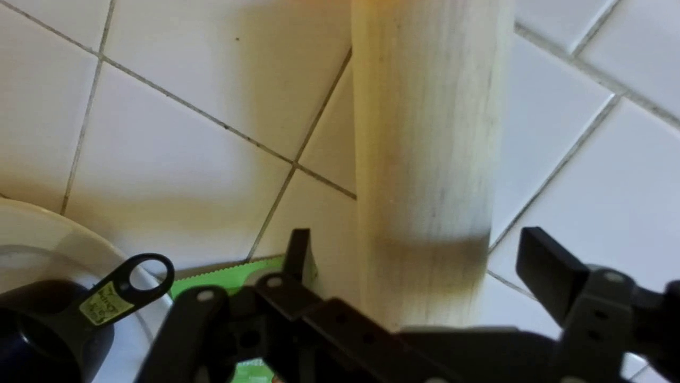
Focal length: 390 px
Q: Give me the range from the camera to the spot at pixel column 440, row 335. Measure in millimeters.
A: Looks like 95 millimeters.
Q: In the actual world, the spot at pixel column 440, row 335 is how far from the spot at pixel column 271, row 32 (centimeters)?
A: About 15 centimeters apart.
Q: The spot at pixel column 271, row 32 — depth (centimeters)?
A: I'd say 18 centimeters.
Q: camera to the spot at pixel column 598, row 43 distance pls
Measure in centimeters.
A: Roughly 16 centimeters.
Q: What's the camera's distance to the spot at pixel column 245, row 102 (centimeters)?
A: About 19 centimeters from the camera.
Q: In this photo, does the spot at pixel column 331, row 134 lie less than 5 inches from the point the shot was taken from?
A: No.
